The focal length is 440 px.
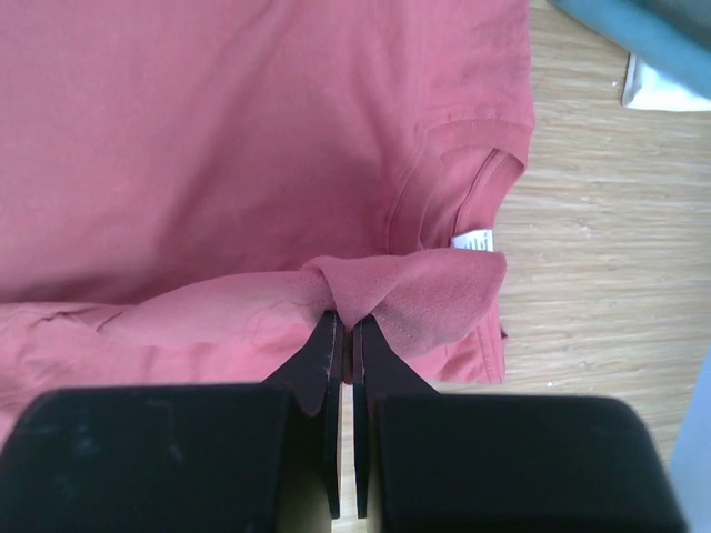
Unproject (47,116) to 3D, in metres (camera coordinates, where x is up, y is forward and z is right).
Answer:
(0.078, 0.225, -0.162)

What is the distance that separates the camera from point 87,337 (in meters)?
0.26

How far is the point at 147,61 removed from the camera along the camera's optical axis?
229 millimetres

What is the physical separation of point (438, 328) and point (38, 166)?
22.7 centimetres

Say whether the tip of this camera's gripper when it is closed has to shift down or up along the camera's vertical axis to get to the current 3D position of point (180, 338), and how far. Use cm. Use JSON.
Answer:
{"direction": "down", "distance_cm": 2.2}

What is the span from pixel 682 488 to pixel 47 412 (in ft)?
2.07

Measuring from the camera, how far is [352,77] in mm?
258

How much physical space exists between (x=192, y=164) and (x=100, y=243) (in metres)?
0.07

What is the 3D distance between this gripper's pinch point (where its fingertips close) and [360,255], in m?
0.15

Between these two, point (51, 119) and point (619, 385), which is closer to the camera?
point (51, 119)

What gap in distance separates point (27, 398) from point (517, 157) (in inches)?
13.64

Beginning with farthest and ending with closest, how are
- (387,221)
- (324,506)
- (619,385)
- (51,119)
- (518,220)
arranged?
(619,385) > (518,220) > (387,221) > (51,119) > (324,506)

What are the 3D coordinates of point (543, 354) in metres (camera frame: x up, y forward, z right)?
(-0.076, 0.370, 0.159)

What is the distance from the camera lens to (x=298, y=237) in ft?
0.92

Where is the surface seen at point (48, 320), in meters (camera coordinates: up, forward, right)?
(-0.032, 0.250, -0.179)

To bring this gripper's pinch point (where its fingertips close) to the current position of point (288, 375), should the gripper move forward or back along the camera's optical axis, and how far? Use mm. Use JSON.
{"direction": "back", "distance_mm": 63}

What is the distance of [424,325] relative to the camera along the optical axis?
151 millimetres

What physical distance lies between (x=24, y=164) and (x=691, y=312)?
53.0 cm

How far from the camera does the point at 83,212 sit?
24.3cm

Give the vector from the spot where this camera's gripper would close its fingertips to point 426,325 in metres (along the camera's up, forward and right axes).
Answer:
(-0.003, 0.002, 0.027)

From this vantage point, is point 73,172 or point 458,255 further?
point 73,172

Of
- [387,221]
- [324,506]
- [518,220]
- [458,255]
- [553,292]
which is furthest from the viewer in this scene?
[553,292]

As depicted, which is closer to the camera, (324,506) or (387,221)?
(324,506)

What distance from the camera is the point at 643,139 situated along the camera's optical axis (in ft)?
1.08

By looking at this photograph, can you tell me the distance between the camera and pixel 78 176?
9.33 inches

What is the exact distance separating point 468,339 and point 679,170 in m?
0.22

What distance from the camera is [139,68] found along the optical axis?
229 mm
